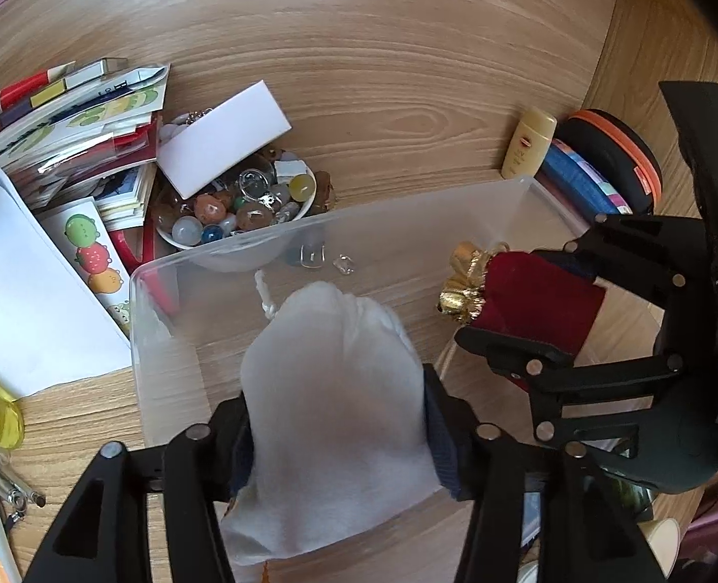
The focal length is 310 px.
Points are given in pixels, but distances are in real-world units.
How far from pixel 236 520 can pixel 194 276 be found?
0.103 meters

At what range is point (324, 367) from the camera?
92mm

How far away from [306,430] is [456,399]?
0.049 m

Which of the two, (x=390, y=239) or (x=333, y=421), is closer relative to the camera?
(x=333, y=421)

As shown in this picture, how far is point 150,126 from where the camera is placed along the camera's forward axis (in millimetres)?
88

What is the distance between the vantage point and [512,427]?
0.531 ft

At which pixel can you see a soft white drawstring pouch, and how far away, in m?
(339, 381), 0.092 m

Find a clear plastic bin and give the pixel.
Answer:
(395, 208)

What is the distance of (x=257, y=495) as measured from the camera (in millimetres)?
76

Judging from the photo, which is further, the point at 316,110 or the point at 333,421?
the point at 316,110

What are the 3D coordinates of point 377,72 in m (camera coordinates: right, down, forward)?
(0.017, -0.175, 0.205)

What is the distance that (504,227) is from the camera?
229 millimetres

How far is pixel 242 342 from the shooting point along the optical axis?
0.177 metres

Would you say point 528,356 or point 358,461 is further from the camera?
point 528,356

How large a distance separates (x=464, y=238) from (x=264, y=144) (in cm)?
15.1

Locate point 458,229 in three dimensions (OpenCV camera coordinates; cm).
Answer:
(6.8, -4.3, 20.4)

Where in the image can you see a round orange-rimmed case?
(614, 163)

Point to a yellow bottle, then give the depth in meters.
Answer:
(530, 142), 0.280 meters

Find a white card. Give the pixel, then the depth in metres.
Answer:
(223, 137), 0.136 metres

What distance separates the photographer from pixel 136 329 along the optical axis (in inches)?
3.78

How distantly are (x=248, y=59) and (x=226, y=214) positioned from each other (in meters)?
0.116

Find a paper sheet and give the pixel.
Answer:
(4, 279)

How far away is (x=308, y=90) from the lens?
7.78 inches
